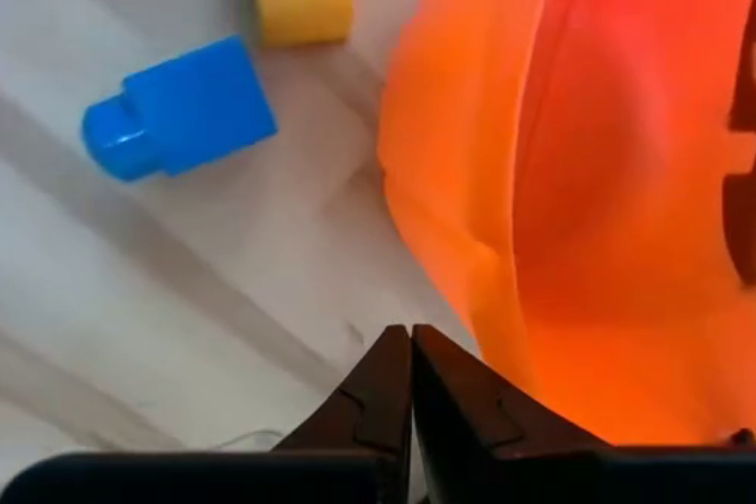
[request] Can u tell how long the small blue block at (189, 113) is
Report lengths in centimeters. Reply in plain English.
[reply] Somewhere around 5.7 cm.
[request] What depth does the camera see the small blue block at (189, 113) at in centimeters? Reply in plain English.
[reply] It's about 15.2 cm away.
